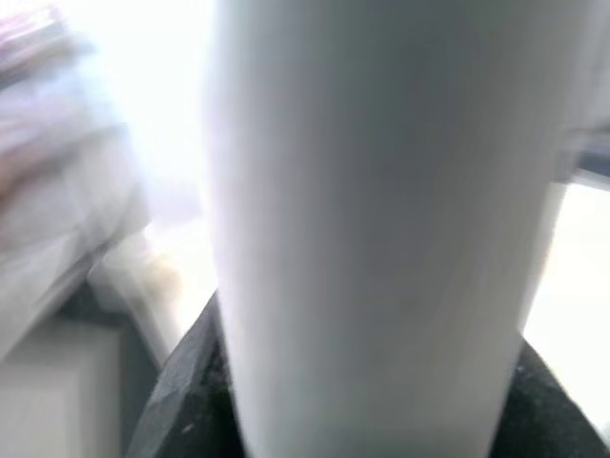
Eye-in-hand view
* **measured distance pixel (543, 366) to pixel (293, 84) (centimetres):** 6
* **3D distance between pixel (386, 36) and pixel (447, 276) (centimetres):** 3
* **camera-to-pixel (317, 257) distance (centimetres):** 5
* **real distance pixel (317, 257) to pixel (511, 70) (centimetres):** 3
